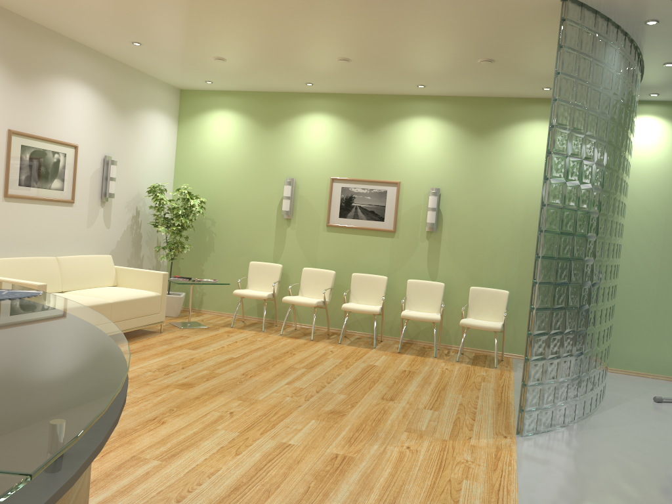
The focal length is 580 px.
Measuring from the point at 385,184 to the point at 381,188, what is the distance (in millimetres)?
83

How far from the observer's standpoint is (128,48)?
6.86m

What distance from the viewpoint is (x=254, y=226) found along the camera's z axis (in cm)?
856

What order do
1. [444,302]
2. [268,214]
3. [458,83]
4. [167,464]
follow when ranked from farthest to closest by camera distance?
[268,214], [444,302], [458,83], [167,464]

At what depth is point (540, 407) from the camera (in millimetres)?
4596

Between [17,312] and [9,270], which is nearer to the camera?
[17,312]

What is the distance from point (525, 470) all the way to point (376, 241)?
4.54 meters

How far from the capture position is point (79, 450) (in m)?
0.99

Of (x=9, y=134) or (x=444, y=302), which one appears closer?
(x=9, y=134)

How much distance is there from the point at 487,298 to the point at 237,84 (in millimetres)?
4520

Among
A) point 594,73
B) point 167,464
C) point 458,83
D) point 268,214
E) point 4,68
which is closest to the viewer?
point 167,464

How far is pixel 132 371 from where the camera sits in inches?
210

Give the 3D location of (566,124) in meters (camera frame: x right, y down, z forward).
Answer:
(1.77, -0.98, 4.47)

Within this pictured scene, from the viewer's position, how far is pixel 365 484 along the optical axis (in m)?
3.42

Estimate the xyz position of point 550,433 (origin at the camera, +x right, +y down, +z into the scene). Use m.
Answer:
(1.72, 1.45, 4.66)

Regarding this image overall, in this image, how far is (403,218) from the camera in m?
7.93

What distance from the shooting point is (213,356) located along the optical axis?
6170mm

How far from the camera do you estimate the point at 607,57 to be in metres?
4.73

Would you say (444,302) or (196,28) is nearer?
(196,28)

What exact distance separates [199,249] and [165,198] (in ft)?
3.56

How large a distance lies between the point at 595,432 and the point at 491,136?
161 inches

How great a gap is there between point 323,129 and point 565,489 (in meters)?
5.84

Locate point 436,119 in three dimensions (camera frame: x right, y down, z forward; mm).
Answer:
(1346, -1767, 7775)
